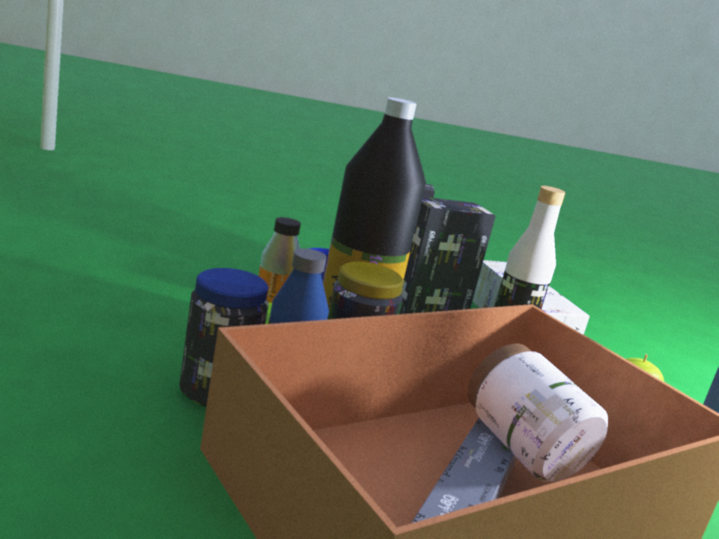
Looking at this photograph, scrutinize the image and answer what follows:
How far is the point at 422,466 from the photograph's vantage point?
672 mm

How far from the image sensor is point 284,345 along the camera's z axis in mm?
632

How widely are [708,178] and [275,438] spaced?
340.9 cm

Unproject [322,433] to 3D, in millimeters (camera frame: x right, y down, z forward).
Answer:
(-36, 158, 690)

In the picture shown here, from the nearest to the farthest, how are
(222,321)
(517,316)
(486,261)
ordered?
(222,321) < (517,316) < (486,261)

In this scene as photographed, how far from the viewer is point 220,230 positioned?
3.975 ft

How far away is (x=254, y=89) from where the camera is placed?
312.1cm

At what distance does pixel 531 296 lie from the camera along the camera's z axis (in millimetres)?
907

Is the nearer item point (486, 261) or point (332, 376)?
point (332, 376)

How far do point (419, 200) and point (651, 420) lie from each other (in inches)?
12.37

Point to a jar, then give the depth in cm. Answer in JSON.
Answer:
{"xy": [537, 412], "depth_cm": 61.1}

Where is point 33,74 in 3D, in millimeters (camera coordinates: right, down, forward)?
(-1065, -637, 2327)

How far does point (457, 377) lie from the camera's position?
779 mm

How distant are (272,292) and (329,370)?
196 mm

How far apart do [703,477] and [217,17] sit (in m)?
2.86

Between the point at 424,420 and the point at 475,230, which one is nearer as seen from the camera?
the point at 424,420

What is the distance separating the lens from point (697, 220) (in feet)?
7.39

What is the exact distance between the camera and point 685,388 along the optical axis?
0.98 metres
